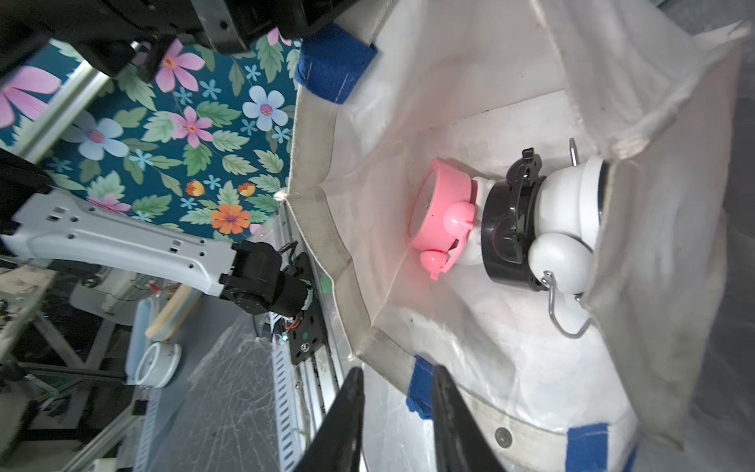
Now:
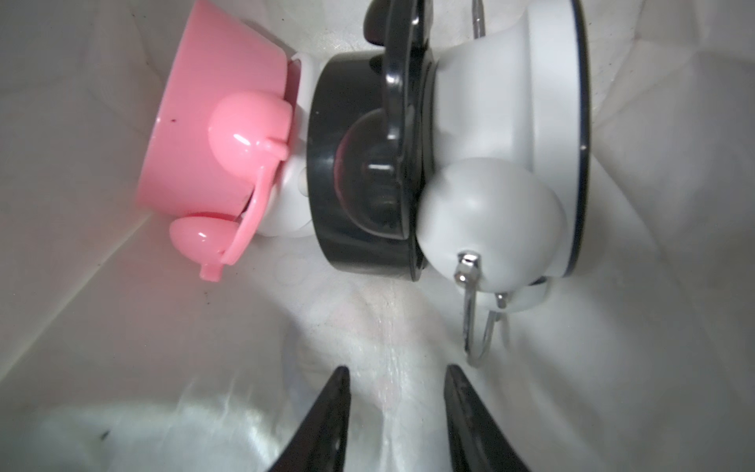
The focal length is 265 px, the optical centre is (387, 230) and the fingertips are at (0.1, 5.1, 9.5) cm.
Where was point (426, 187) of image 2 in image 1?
[532, 243]
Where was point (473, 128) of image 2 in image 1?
[555, 217]
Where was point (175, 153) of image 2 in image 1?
[430, 226]
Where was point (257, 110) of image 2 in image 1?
[462, 210]
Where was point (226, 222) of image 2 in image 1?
[443, 254]
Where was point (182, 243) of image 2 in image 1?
[424, 262]
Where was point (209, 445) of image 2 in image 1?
[438, 339]
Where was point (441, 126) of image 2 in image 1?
[541, 215]
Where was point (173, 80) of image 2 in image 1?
[433, 200]
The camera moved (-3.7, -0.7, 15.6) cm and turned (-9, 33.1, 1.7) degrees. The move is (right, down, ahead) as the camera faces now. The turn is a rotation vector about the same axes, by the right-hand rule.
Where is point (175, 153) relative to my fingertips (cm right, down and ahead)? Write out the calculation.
Same point in image 1: (430, 226)
Lens distortion: small
Corrected for the turn = (430, 226) rotated by (9, -33.1, -1.7) degrees = (268, 182)
Parallax in x = 268 - 175 = 93 px
Pixels from centre = 268 - 387 = -119 px
Depth = (focal length · move right - pixels from centre · move ahead) / parallax = (265 · (-3.7) - (-119) · 15.6) / 93 = (-980.5 - (-1856.4)) / 93 = 875.9 / 93 = 9.4 cm
Right of the camera ≈ -7.6 cm
Down from the camera ≈ -2.6 cm
Offset = (right, down, depth) - fingertips = (-7.6, -2.6, 9.4) - (0.1, 5.1, 9.5) = (-7.7, -7.7, -0.1) cm
If I closed now, would that point be between the fingertips? no
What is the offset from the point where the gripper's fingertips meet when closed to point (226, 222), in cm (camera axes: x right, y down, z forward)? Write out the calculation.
Same point in image 1: (443, 254)
Lens distortion: small
Corrected for the turn = (443, 254) rotated by (9, -33.1, -1.7) degrees = (284, 212)
Parallax in x = 284 - 226 = 58 px
Pixels from centre = 284 - 387 = -103 px
Depth = (focal length · move right - pixels from centre · move ahead) / parallax = (265 · (-3.7) - (-103) · 15.6) / 58 = (-980.5 - (-1606.8)) / 58 = 626.3 / 58 = 10.8 cm
Right of the camera = (x - centre x) · depth / focal length = (226 - 387) · 10.8 / 265 = -6.6 cm
Down from the camera = (y - centre y) · depth / focal length = (222 - 230) · 10.8 / 265 = -0.3 cm
Offset = (right, down, depth) - fingertips = (-6.6, -0.3, 10.8) - (0.1, 5.1, 9.5) = (-6.7, -5.4, 1.3) cm
If I closed now, would that point be between the fingertips? no
